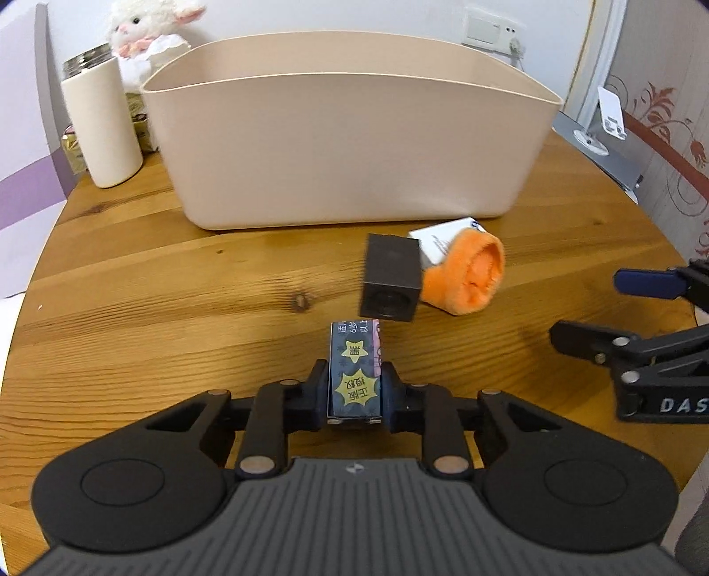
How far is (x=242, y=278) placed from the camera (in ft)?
0.676

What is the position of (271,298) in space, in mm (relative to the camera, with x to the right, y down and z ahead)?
(-51, 6, 198)

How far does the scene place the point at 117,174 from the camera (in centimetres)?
26.7

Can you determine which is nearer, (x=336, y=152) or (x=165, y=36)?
(x=336, y=152)

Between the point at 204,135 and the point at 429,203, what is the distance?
0.157m

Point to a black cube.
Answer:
[390, 284]

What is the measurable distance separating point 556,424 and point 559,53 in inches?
36.22

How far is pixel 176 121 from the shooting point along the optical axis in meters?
0.147

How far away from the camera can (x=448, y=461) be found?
2.40 inches

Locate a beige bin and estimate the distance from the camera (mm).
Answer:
(349, 129), 170 mm

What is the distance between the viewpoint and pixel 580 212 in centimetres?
29.5

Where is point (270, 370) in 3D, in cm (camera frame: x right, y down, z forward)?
(-4.5, 4.3, 16.8)

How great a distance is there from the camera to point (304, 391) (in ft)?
0.358

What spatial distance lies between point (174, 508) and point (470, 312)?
187mm

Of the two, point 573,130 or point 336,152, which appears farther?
point 573,130

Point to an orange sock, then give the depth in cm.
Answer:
(469, 279), 19.4 cm

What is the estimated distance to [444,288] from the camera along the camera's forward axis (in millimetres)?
181

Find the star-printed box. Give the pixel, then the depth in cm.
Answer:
(354, 372), 13.8 cm

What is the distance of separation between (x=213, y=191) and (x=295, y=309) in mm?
94

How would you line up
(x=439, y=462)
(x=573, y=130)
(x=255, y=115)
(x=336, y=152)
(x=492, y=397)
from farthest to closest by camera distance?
(x=573, y=130)
(x=336, y=152)
(x=255, y=115)
(x=492, y=397)
(x=439, y=462)

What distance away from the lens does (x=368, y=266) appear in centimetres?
17.8
